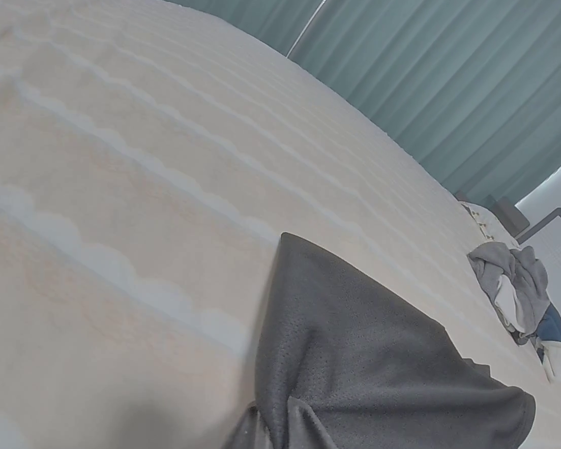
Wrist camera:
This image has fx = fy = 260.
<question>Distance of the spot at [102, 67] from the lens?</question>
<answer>20.6 centimeters</answer>
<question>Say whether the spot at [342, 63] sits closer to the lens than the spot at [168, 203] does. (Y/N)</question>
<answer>N</answer>
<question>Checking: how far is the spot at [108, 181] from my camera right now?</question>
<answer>12.8 centimeters</answer>
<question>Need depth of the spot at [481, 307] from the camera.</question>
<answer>36.2 centimeters</answer>
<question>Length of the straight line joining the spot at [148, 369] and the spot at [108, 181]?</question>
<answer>10.1 centimeters</answer>
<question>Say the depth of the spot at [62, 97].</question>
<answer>15.2 centimeters</answer>
